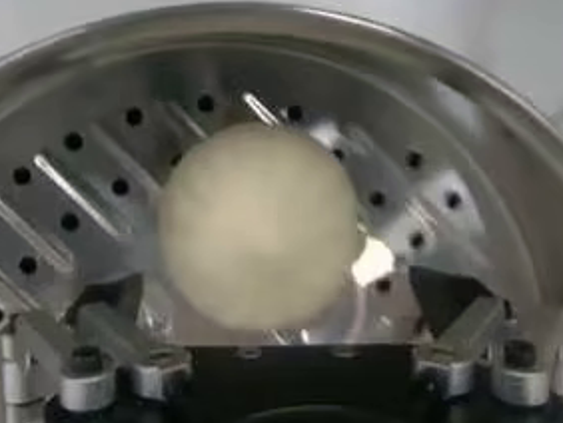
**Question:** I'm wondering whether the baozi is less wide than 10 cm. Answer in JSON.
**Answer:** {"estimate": true}

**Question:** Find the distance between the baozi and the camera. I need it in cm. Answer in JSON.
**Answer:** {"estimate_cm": 21.3}

